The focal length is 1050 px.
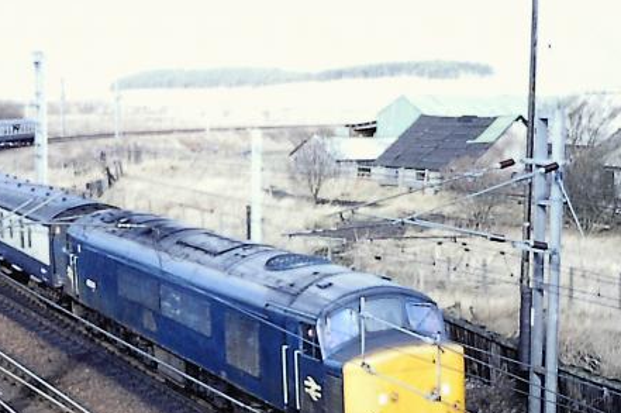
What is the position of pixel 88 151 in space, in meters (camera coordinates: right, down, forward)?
(-16.03, -3.97, 74.86)

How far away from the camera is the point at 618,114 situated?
50.4 meters

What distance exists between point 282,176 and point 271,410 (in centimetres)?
4182

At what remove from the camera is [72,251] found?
2459cm

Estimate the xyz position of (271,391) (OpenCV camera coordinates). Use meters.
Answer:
(-0.61, 2.88, 16.24)

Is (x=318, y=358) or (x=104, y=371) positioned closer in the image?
(x=318, y=358)

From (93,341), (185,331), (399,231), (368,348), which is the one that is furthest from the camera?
(399,231)

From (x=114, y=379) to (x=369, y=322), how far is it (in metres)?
7.74

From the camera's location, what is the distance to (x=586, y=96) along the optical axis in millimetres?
44650

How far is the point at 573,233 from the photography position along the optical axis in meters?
39.8

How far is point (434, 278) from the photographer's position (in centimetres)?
3141

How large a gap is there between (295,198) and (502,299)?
73.3ft

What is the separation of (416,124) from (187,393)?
37.4 meters

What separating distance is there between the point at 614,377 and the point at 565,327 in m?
4.16

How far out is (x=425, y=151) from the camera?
50.7 m

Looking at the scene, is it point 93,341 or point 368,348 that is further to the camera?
point 93,341

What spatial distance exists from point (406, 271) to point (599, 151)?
13598mm

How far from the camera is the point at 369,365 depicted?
47.6 feet

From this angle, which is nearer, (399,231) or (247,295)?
(247,295)

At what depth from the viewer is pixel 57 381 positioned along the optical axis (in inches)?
832

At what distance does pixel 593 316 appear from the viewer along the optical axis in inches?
1042

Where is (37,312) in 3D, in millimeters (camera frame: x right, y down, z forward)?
(-7150, 2760, 26938)

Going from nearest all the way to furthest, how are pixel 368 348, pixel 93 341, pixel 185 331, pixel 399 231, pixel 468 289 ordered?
pixel 368 348, pixel 185 331, pixel 93 341, pixel 468 289, pixel 399 231
